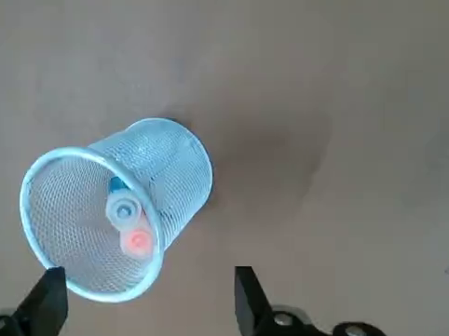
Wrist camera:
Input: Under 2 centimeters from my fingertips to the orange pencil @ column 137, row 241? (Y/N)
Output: N
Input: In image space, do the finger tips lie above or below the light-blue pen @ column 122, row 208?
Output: In the camera image, the finger tips are below the light-blue pen @ column 122, row 208.
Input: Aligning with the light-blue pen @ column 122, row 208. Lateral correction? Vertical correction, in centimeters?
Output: Shift 1.7 centimeters left and 2.0 centimeters up.
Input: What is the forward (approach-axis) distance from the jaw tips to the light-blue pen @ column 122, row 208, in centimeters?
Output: Something like 3.3 centimeters.
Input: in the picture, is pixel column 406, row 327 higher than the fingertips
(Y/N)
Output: N.
